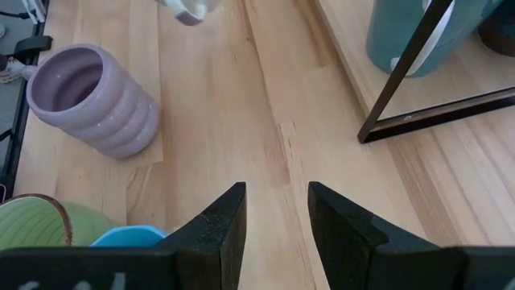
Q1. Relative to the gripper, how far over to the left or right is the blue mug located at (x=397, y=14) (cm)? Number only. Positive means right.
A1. 10.5

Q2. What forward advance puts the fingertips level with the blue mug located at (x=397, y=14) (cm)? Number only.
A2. 14.1

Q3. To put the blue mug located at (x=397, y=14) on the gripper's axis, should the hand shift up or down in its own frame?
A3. up

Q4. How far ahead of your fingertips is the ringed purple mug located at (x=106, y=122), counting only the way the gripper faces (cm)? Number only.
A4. 14.5

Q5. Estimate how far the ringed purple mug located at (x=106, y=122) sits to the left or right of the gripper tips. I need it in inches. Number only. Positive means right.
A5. -6.0

